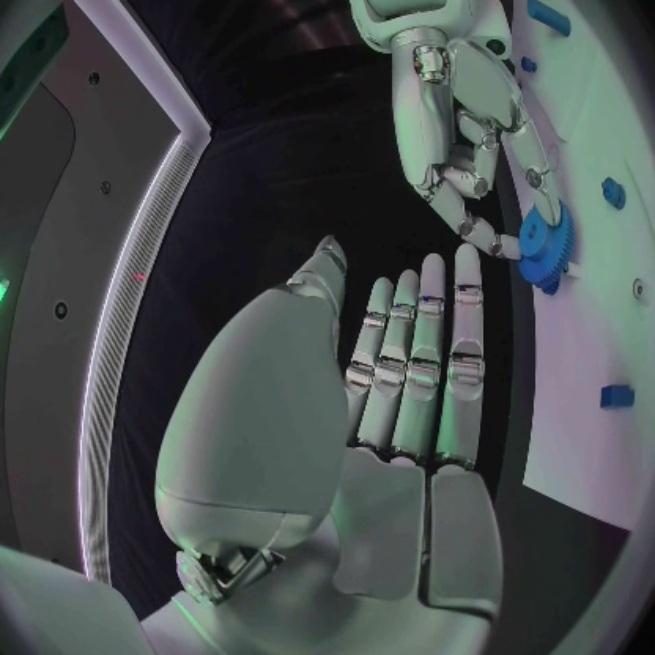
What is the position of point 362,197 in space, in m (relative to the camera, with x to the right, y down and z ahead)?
(0.127, -0.359, 0.687)

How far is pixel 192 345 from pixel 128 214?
0.839 meters

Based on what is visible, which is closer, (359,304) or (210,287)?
(359,304)

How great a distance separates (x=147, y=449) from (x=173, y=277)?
0.673 metres

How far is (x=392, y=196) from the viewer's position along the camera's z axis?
25.82 inches

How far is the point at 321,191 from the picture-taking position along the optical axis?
74.5 centimetres

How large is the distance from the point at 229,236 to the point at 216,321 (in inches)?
12.33

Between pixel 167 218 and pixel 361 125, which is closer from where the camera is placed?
pixel 361 125

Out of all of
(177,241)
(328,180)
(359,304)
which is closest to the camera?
(359,304)

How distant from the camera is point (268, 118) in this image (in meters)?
1.028

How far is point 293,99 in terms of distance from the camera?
3.272 ft

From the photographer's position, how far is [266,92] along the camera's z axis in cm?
103.5

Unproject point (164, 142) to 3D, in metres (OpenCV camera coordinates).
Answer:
(-1.061, -0.984, 0.943)

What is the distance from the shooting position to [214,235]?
86.0 centimetres

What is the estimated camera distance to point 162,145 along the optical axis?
938 mm

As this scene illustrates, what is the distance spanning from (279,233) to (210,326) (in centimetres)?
38.4

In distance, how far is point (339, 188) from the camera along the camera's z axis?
727 mm

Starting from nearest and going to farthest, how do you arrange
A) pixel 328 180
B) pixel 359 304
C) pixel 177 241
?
pixel 359 304, pixel 328 180, pixel 177 241

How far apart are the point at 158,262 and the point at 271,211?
0.774m

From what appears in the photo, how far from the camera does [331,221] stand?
27.43 inches

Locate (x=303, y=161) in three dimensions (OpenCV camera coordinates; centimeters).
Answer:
(-9.9, -58.1, 82.3)

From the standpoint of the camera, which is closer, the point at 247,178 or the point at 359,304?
the point at 359,304

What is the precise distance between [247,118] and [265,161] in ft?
1.820
